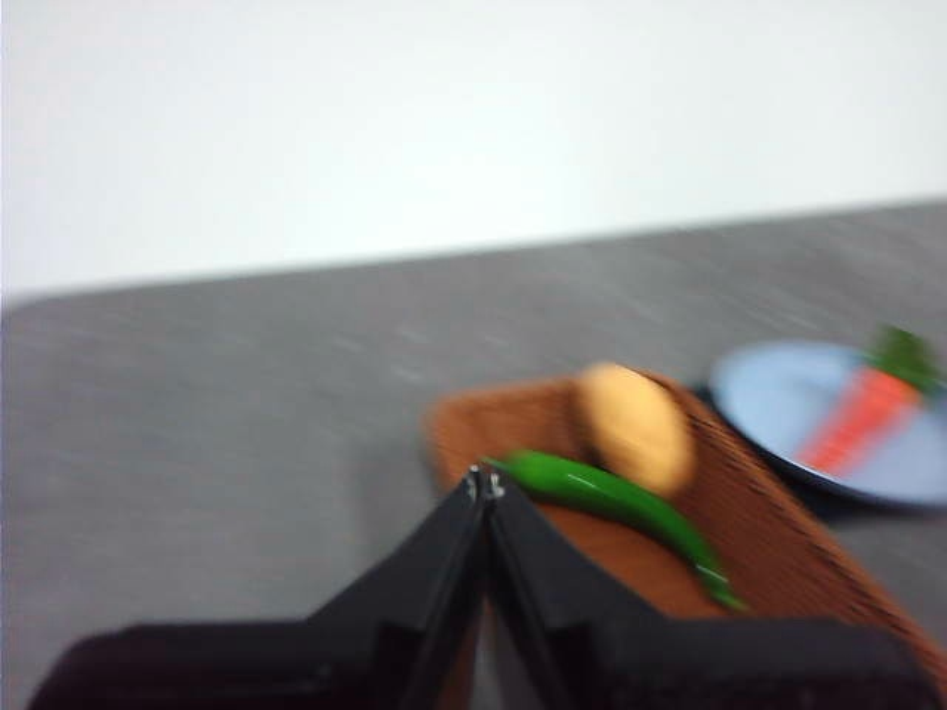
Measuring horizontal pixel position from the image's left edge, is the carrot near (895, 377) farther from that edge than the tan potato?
yes
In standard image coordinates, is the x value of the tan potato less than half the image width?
no
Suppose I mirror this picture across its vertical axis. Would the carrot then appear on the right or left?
left
